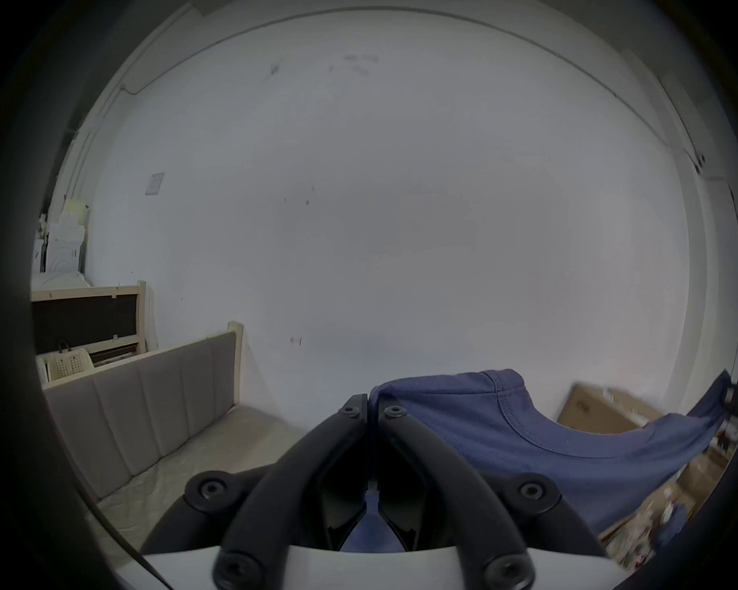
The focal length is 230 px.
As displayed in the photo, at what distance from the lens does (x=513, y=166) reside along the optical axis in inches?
27.18

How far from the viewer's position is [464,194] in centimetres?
73.3

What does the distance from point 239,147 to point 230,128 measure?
210 millimetres

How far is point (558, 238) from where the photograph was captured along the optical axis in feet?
2.212

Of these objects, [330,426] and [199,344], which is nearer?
[330,426]

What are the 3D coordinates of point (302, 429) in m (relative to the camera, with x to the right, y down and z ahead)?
(-0.281, 0.565, 0.829)

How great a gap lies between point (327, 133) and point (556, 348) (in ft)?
4.267

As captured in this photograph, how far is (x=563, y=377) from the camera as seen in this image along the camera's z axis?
69.6cm

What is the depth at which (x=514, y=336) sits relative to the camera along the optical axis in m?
0.730

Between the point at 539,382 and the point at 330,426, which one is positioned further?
the point at 539,382

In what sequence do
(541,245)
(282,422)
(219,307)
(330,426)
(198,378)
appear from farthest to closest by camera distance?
(219,307) → (282,422) → (541,245) → (198,378) → (330,426)

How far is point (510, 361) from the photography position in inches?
29.01

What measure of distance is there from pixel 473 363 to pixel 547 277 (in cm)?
43.9

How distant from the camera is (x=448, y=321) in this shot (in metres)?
0.768

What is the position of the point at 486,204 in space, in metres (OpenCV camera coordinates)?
(0.428, -0.335, 0.721)

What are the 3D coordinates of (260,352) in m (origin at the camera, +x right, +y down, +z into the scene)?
(-0.467, 0.248, 0.888)

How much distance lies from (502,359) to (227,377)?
3.642 ft

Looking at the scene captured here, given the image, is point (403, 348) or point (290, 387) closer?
point (403, 348)

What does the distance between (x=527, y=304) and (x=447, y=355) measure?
14.35 inches

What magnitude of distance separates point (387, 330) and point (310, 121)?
0.967m

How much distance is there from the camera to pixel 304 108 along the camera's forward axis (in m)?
0.816

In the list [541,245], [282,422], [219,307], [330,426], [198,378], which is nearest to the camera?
[330,426]

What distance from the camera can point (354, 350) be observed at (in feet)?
2.706
